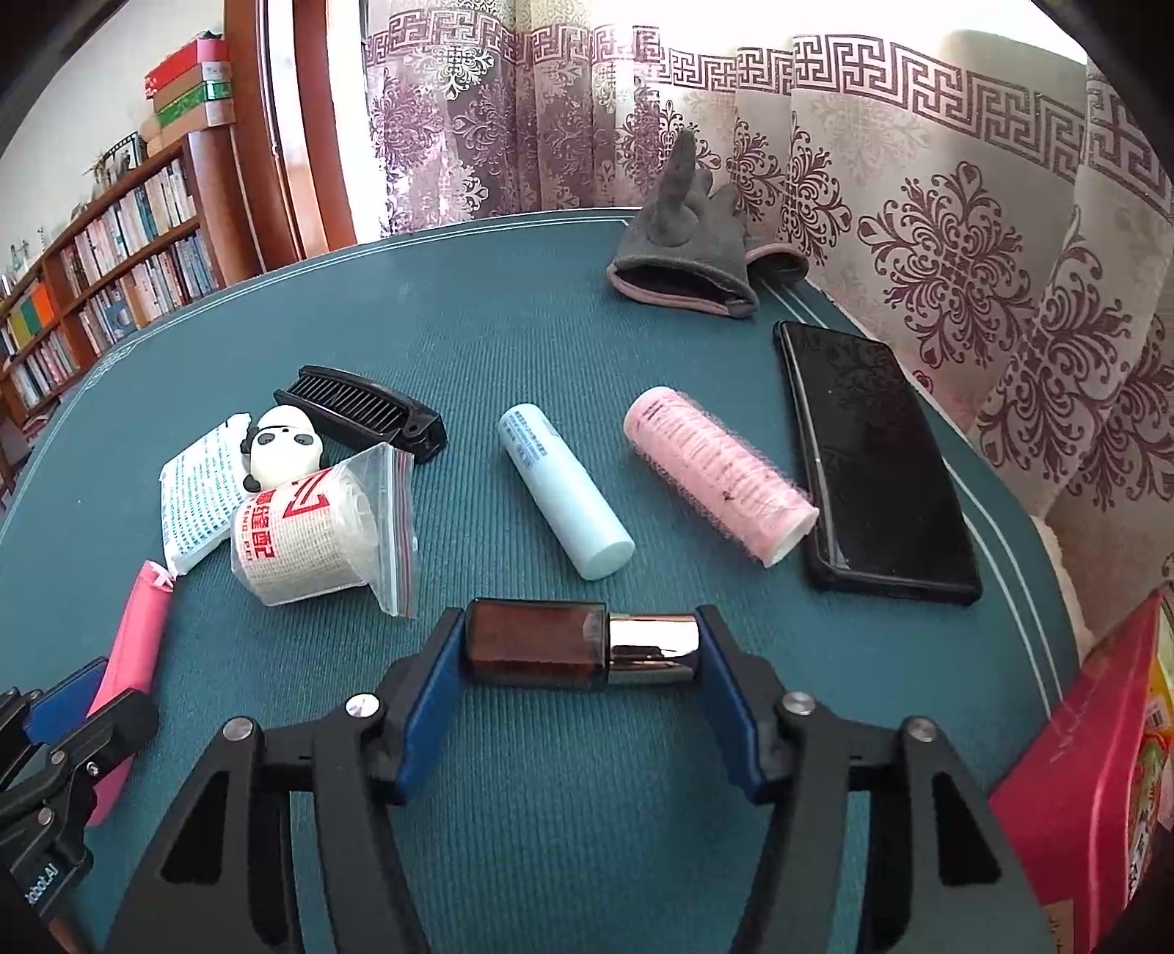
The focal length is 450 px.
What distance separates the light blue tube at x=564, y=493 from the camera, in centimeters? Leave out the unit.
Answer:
13.5
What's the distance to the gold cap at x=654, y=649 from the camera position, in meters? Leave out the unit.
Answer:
0.103
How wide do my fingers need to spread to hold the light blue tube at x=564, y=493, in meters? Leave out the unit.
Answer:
0.018
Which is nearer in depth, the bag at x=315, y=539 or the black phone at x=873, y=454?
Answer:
bag
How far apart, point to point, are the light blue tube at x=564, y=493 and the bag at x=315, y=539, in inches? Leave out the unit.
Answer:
2.9
